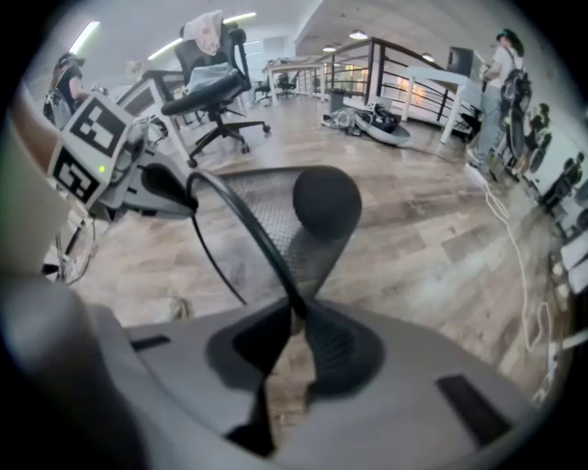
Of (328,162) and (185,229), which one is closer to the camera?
(185,229)

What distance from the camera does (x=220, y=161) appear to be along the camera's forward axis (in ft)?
2.556

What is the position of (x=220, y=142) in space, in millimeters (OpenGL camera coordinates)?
(-714, 823, -1036)

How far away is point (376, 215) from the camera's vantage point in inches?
16.35

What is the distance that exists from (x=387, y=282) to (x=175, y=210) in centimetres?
44.4

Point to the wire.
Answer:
(260, 232)

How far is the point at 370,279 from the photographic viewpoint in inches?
12.11

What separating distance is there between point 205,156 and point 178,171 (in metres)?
1.043

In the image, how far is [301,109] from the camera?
1.612 metres

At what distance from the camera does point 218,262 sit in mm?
372

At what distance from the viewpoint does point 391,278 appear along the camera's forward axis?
0.300 meters

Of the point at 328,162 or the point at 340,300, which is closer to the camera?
the point at 340,300

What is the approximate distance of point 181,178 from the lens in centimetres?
16.7

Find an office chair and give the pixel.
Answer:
(208, 97)

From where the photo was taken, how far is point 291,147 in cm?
76.3

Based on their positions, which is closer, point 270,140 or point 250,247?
point 250,247

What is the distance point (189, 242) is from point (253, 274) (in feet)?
0.960

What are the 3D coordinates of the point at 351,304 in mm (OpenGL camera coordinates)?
(122, -167, -282)

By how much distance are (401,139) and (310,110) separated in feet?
4.906
